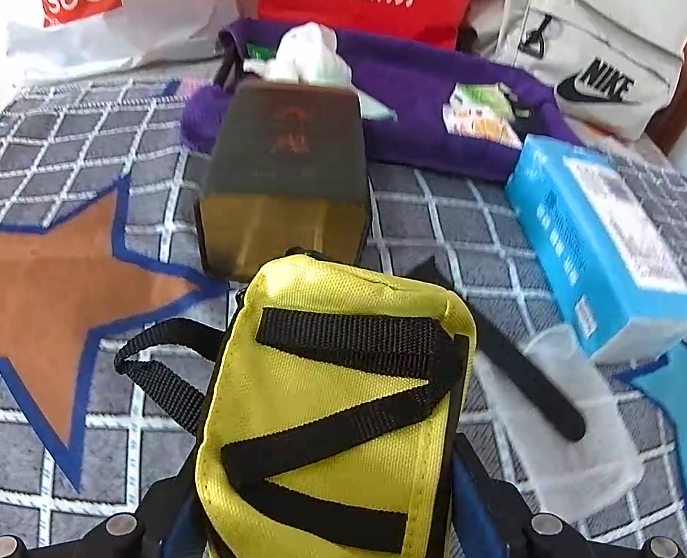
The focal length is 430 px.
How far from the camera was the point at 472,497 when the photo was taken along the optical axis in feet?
0.279

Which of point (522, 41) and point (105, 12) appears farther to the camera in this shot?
point (522, 41)

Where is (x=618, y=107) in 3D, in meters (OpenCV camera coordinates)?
(0.370, -0.246, 0.460)

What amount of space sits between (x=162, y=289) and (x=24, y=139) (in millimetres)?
225

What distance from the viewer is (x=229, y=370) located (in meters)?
0.106

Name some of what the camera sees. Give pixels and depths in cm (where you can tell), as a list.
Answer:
- dark tin box [285, 184]: 18.4 cm
- black strap [528, 378]: 21.1 cm
- clear mesh bag [590, 476]

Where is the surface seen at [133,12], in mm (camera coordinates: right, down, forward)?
(-184, -248, 296)

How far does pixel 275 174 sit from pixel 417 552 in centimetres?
15.9

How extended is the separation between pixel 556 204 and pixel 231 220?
0.201m

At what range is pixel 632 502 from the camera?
0.578 feet

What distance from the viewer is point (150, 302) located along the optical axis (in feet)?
0.668

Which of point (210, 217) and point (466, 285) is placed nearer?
point (210, 217)

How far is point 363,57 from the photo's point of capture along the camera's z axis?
1.375ft

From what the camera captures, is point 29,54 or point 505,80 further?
point 505,80

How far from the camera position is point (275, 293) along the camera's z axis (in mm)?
119

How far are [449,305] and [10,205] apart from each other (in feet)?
0.953

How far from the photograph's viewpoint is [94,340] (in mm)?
183

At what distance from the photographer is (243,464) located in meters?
0.092
